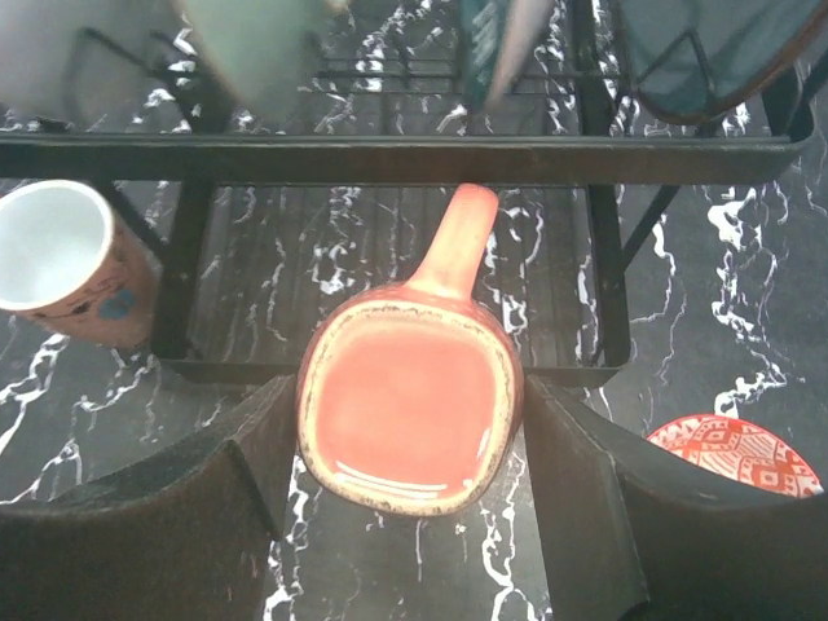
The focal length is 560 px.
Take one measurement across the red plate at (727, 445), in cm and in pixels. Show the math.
True span ≈ 8.4 cm
Opposite edges: (666, 425), (817, 476)
Span in pixels = sqrt((817 - 666)^2 + (476 - 425)^2) = 159 px
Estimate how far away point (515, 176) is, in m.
0.168
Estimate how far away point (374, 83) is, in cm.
48.5
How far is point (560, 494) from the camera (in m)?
0.102
